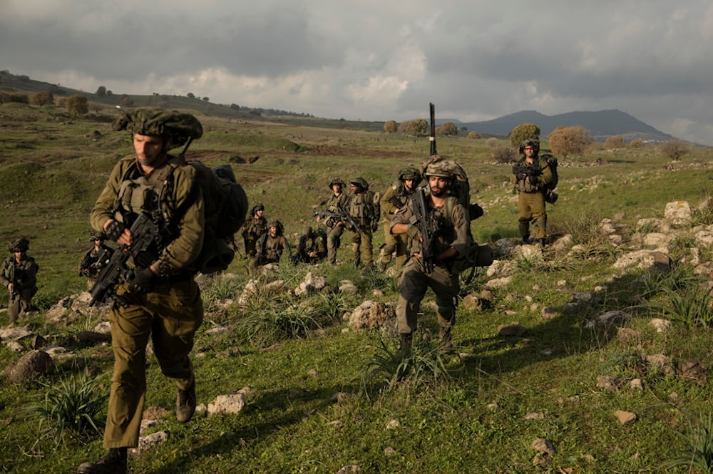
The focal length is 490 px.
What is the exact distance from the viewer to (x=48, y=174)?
26.5 meters

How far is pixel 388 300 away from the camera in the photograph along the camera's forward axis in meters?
7.08

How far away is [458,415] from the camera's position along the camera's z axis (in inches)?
141

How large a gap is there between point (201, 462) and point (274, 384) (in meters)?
1.29

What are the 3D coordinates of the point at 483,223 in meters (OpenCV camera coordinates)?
(3.80, -0.41, 14.69)

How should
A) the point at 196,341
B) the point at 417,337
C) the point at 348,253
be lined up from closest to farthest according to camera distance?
the point at 417,337
the point at 196,341
the point at 348,253

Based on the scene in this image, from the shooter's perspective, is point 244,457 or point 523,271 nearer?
point 244,457

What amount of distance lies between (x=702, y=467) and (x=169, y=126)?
145 inches

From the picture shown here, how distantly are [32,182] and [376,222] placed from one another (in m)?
23.0

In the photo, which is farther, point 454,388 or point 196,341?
point 196,341

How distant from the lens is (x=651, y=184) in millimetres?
13891

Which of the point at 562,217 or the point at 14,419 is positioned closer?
the point at 14,419

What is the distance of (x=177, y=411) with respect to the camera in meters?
3.76

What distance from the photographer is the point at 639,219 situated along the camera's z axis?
9773mm

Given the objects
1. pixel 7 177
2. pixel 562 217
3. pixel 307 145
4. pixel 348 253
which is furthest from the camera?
pixel 307 145

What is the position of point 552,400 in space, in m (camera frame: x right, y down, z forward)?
(1.51, 1.26, 3.78)

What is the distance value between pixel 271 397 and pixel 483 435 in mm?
1845

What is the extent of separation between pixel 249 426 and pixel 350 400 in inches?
31.5

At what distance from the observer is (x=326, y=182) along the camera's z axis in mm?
25875

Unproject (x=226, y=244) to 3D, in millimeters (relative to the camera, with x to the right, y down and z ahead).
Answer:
(-960, 53, 3607)

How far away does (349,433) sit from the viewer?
3.50 m

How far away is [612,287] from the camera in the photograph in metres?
6.19

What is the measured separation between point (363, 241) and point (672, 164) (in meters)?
21.6
